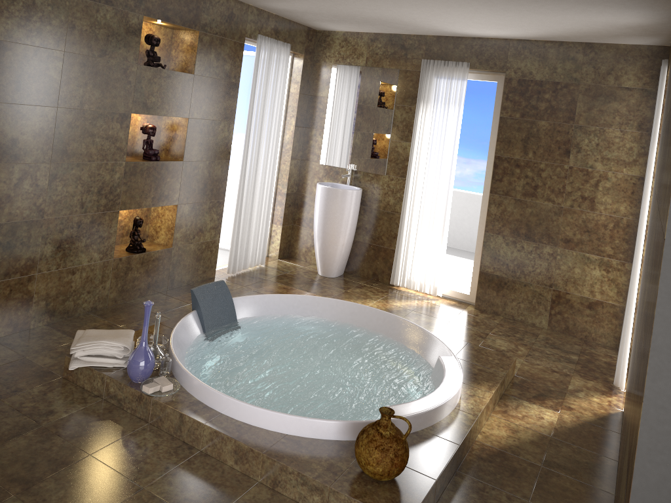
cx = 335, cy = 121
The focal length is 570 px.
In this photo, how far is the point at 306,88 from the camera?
6.13 m

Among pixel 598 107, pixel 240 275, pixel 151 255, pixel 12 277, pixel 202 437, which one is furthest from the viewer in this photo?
pixel 240 275

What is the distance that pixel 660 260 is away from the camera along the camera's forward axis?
1.27m

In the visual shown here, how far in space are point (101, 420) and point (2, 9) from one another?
227 centimetres

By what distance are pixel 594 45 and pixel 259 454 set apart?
4.06 meters

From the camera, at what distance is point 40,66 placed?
3.47 metres

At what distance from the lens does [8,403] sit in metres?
2.77

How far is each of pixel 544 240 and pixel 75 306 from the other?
377cm

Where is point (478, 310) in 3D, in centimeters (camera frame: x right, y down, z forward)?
(130, 173, 516)

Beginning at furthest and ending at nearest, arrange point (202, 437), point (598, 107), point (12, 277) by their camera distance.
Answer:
point (598, 107)
point (12, 277)
point (202, 437)

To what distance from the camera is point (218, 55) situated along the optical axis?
4.85 meters

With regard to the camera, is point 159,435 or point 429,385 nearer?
point 159,435

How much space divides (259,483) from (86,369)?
45.9 inches

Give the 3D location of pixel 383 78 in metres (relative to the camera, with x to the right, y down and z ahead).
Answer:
(0.48, -0.43, 5.76)

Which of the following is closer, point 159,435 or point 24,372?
point 159,435

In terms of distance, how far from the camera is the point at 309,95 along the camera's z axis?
20.3 ft

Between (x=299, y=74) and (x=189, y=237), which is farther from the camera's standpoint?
(x=299, y=74)

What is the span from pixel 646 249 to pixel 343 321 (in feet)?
6.99

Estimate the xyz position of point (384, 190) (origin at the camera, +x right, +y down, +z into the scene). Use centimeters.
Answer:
(49, 69, 569)

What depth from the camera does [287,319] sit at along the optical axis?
161 inches

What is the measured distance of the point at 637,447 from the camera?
1.23 meters

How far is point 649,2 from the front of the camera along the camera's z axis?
3338 millimetres

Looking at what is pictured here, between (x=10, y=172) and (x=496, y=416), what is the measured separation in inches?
126
